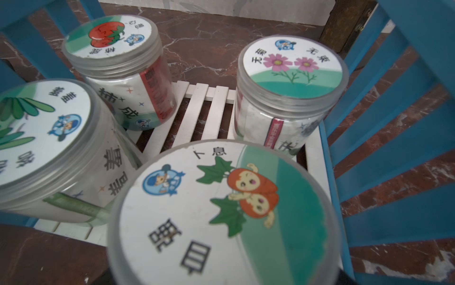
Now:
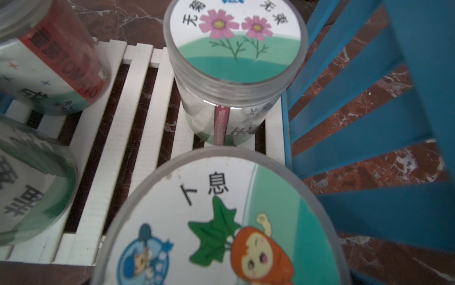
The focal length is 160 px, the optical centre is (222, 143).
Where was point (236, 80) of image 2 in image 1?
[294, 96]
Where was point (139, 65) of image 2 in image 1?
[197, 99]
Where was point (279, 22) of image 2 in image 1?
[322, 60]
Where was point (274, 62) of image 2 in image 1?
[323, 85]
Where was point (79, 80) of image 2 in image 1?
[160, 105]
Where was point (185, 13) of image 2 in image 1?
[253, 56]
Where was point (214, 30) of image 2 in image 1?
[274, 66]
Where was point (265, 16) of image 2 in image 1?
[311, 57]
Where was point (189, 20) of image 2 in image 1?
[256, 60]
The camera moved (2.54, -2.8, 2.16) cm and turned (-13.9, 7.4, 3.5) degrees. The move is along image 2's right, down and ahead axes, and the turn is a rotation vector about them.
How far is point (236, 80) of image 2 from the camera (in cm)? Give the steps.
Same point in image 1: (294, 96)
Lens distortion: small
Corrected for the turn = (294, 96) rotated by (13.9, -7.4, -3.5) degrees = (272, 49)
Disparity in x = 272 - 236 = 36 px
Pixels from centre = 272 - 222 = 50 px
Depth = (focal length * move right - pixels from centre * move ahead) / disparity = (160 * 2.54 - 50 * 2.16) / 36 = (406.4 - 108) / 36 = 298.4 / 36 = 8.3 cm
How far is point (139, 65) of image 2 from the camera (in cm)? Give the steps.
Same point in image 1: (197, 99)
Lens distortion: small, but non-square pixels can throw off triangulation
Depth: about 18.2 cm
